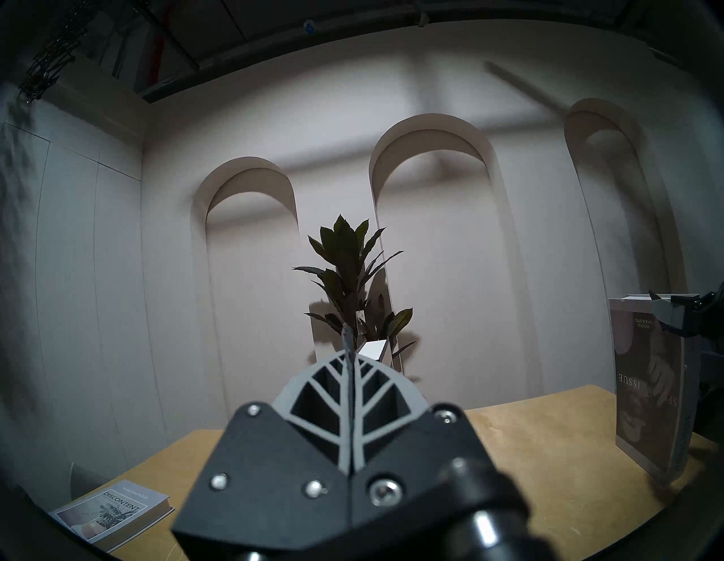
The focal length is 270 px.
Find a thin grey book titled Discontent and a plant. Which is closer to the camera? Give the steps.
Thin grey book titled Discontent: at (137, 509), depth ≈ 35.3 cm
Plant: at (343, 248), depth ≈ 135.6 cm
Depths: 35.3 < 135.6
Answer: thin grey book titled Discontent
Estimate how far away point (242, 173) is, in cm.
201.6
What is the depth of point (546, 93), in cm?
155.2
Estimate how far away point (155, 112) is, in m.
1.978
